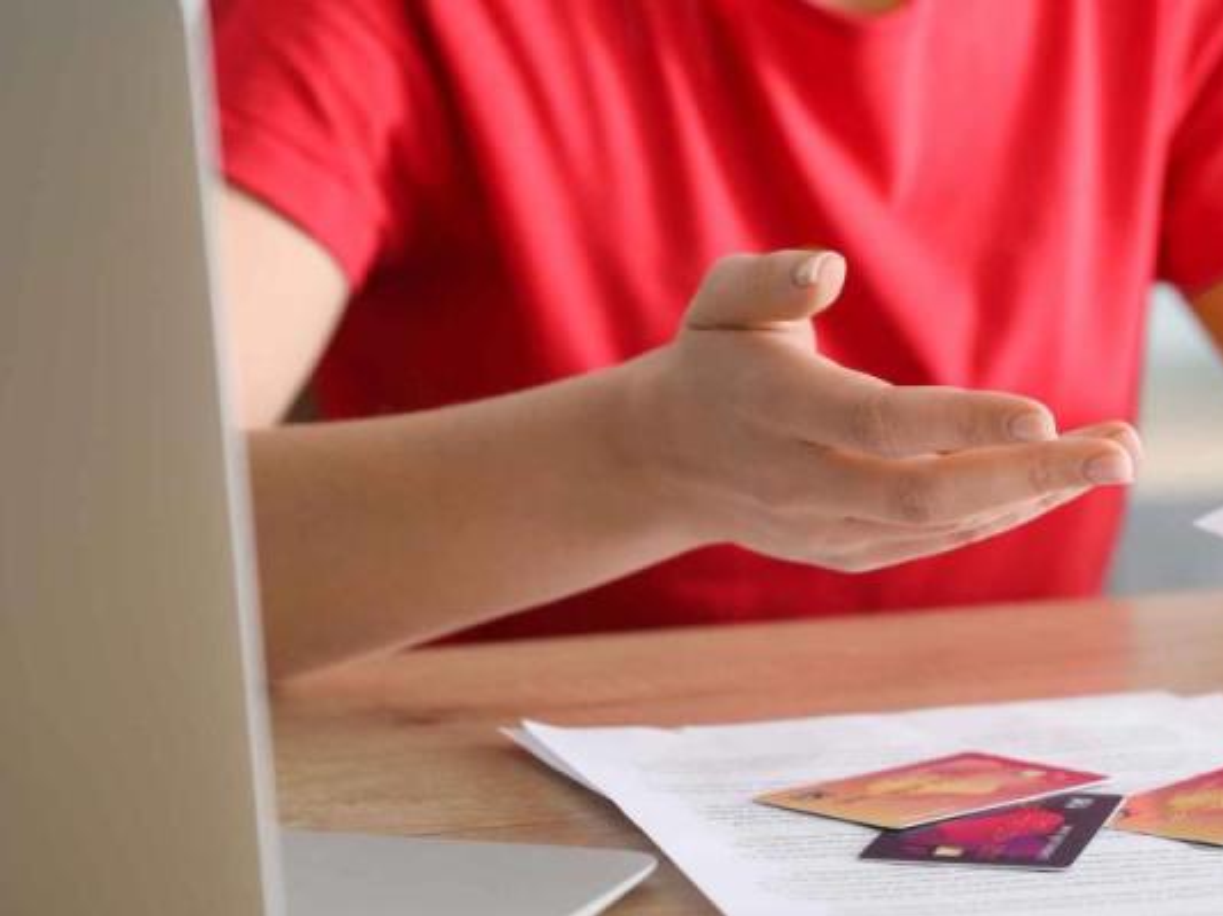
Q: what is distance between the spot at pixel column 292, row 501 and the orange credit card located at column 932, row 790
Measure in mm.
A: 289 mm
Q: The orange credit card located at column 932, row 790 is how far from the camera? Measure in mm.
A: 881 mm
Q: Tell me how far into the scene the spot at pixel column 292, row 501 sits, measured from the camera. Measure in mm.
A: 1061 mm
